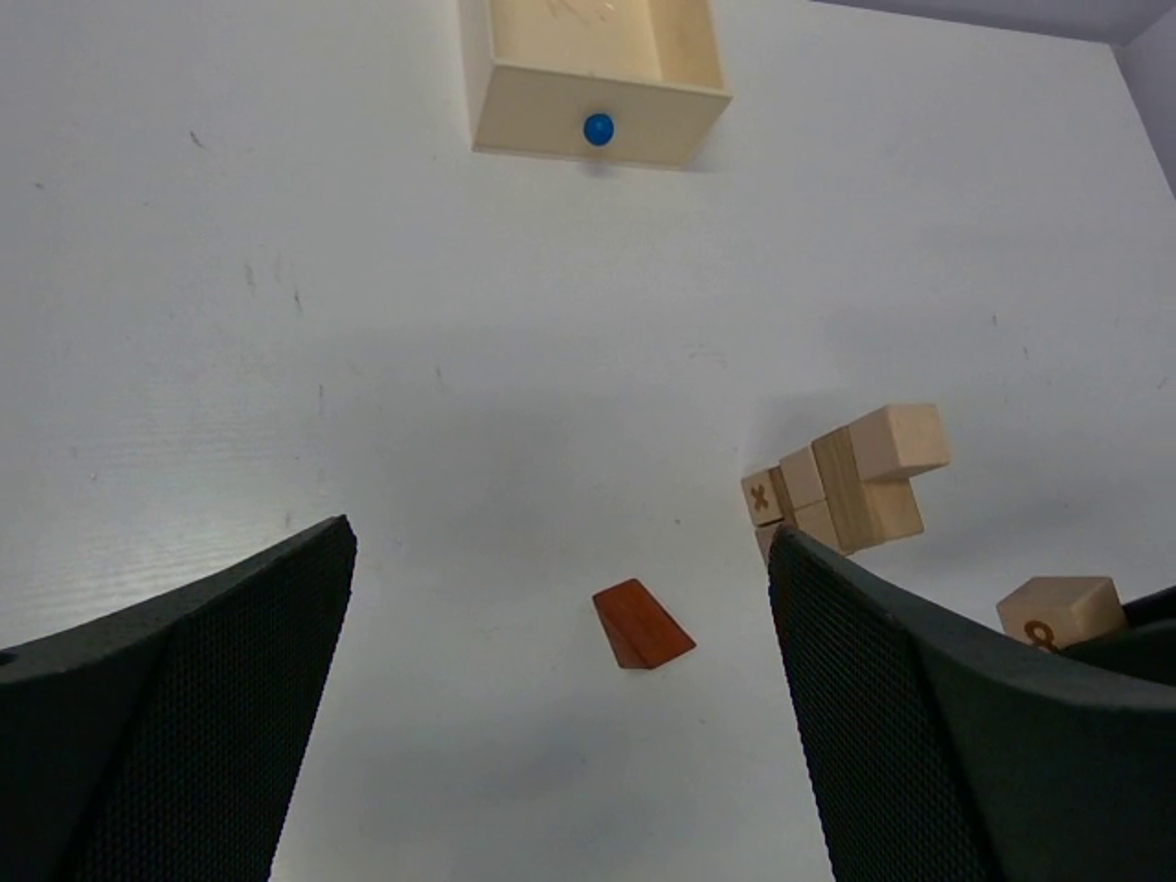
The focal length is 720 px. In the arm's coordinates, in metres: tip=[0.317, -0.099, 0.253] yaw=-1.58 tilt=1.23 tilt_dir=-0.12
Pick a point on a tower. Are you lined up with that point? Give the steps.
Tower: pixel (849, 482)
Going straight down, the gripper lands at: (430, 625)
Offset right in the picture ≈ 0.189 m
Offset up in the picture ≈ 0.070 m
Picture right, in the arm's axes = (cos(yaw), sin(yaw)) = (cos(-1.58), sin(-1.58)) = (-0.009, -1.000)
Picture up, in the arm's axes = (-sin(yaw), cos(yaw)) = (1.000, -0.009)
Move = offset right · picture right + offset up · picture up = 0.189 · (-0.009, -1.000) + 0.070 · (1.000, -0.009) = (0.068, -0.190) m
Target = tip + move = (0.317, -0.099) + (0.068, -0.190) = (0.385, -0.289) m
Distance to move = √(0.068² + (-0.190)²) = 0.202 m
Lined up (within 0.02 m)? 0.202 ≥ 0.02, so no
